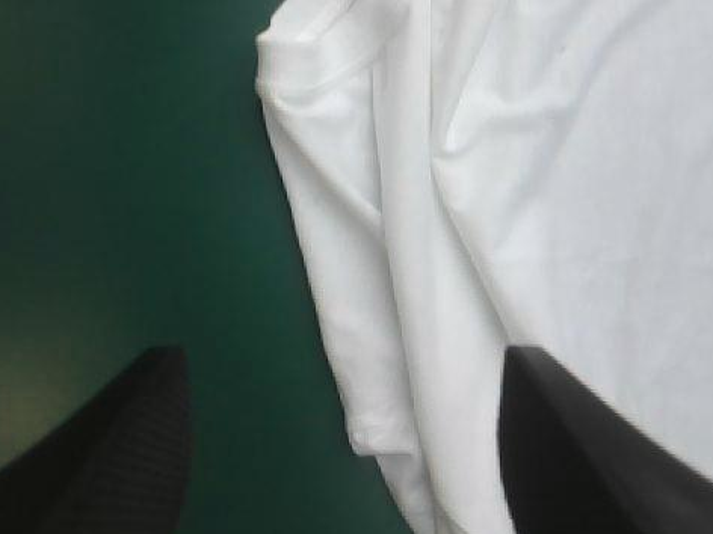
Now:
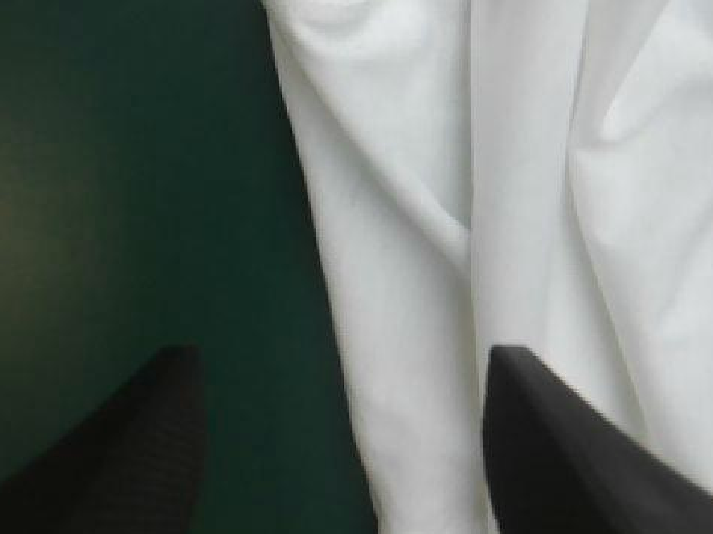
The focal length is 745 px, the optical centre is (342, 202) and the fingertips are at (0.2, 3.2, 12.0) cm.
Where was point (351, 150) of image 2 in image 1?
[311, 171]
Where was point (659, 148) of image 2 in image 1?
[480, 157]
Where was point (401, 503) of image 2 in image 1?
[357, 392]
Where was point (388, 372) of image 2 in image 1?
[343, 304]
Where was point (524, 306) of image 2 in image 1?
[419, 252]
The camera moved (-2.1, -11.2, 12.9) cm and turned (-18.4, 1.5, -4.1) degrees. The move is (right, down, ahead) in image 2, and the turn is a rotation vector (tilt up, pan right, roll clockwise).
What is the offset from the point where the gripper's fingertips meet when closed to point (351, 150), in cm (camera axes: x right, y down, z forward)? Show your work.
Same point in image 1: (311, 171)
Lens distortion: small
With the camera's turn undone = (311, 171) rotated by (18.4, -1.5, 4.1) degrees = (300, -84)
Parallax in y = -84 - 150 = -234 px
Pixels from centre = -84 - 202 = -286 px
Depth = (focal length * move down - pixels from centre * move ahead) / parallax = (745 * (-11.2) - (-286) * 12.9) / (-234) = (-8344 - (-3689.4)) / (-234) = -4654.6 / (-234) = 19.9 cm
Right of the camera = (x - centre x) * depth / focal length = (351 - 342) * 19.9 / 745 = 0.2 cm
Down from the camera = (y - centre y) * depth / focal length = (150 - 202) * 19.9 / 745 = -1.4 cm
From the fingertips = (right, down, depth) - fingertips = (0.2, -1.4, 19.9) - (0.2, 3.2, 12.0) = (0.0, -4.6, 7.9) cm
If I closed now, would that point be between the fingertips? no
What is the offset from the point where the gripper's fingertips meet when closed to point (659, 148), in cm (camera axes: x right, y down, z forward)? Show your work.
Same point in image 1: (480, 157)
Lens distortion: small
With the camera's turn undone = (480, 157) rotated by (18.4, -1.5, 4.1) degrees = (481, -85)
Parallax in y = -85 - 148 = -233 px
Pixels from centre = -85 - 202 = -287 px
Depth = (focal length * move down - pixels from centre * move ahead) / parallax = (745 * (-11.2) - (-287) * 12.9) / (-233) = (-8344 - (-3702.3)) / (-233) = -4641.7 / (-233) = 19.9 cm
Right of the camera = (x - centre x) * depth / focal length = (659 - 342) * 19.9 / 745 = 8.5 cm
Down from the camera = (y - centre y) * depth / focal length = (148 - 202) * 19.9 / 745 = -1.4 cm
From the fingertips = (right, down, depth) - fingertips = (8.5, -1.4, 19.9) - (0.2, 3.2, 12.0) = (8.3, -4.6, 7.9) cm
If I closed now, would that point be between the fingertips? no
